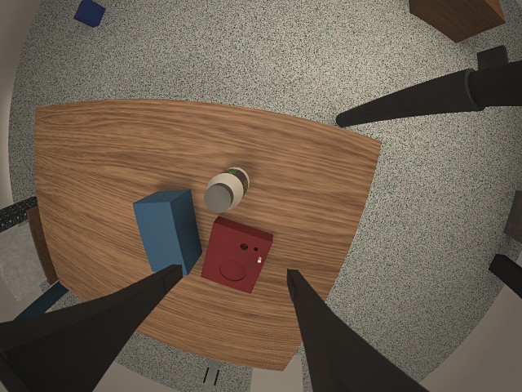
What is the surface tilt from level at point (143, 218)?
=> 0°
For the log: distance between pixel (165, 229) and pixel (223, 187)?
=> 4.6 inches
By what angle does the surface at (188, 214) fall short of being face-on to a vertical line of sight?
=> 90°
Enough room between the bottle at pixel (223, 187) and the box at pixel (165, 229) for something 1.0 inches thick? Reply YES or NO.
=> YES
